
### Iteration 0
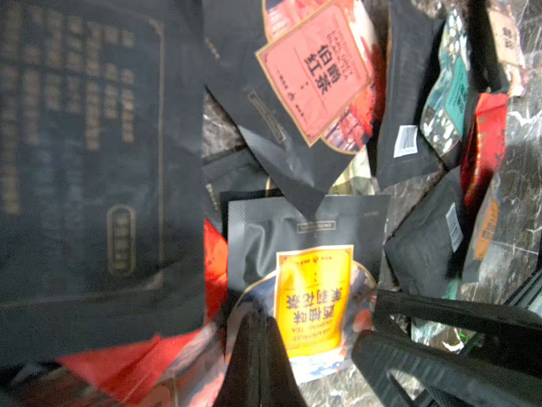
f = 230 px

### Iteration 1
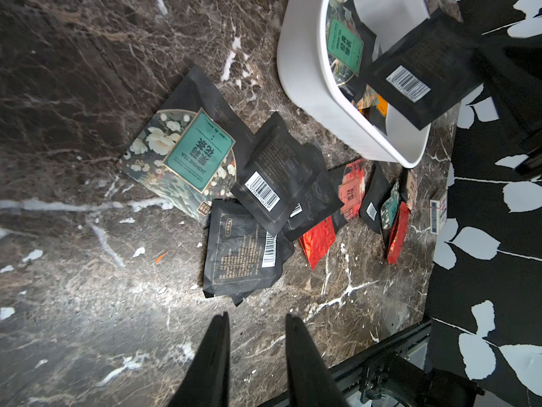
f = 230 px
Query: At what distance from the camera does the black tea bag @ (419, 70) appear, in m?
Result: 0.200 m
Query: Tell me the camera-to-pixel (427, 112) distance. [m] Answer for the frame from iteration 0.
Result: 0.140 m
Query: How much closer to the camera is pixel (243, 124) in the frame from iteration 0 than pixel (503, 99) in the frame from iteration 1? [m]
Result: 0.100 m
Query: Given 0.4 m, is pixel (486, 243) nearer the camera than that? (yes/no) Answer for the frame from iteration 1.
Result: no
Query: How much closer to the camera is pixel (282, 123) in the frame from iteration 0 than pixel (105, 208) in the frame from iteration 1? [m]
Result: 0.055 m
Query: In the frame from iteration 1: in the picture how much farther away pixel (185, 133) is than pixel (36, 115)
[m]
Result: 0.047 m
